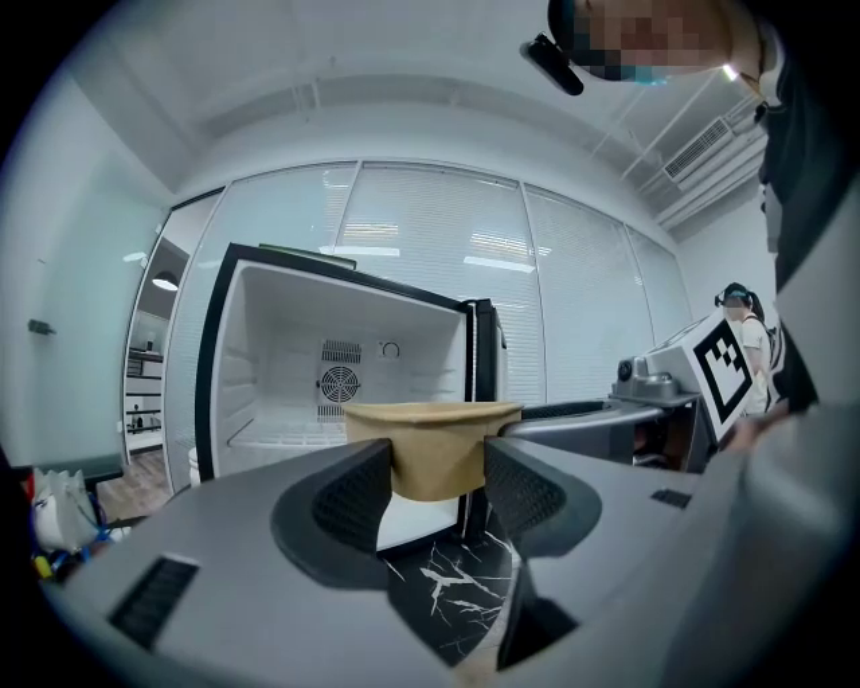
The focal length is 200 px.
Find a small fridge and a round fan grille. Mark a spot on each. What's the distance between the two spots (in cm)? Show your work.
Small fridge: at (303, 335), depth ~ 40.3 cm
Round fan grille: at (339, 386), depth ~ 42.6 cm
Offset in the image plane ~ 13.8 cm
Depth offset = 42.6 - 40.3 = 2.3 cm
Distance = sqrt(offset in the image plane**2 + depth offset**2) = sqrt(13.8**2 + 2.3**2) = 14.0 cm
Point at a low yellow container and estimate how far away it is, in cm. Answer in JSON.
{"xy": [437, 441], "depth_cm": 9.0}
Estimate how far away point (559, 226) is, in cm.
111.4
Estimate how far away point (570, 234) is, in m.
1.117
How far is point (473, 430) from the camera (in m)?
0.096
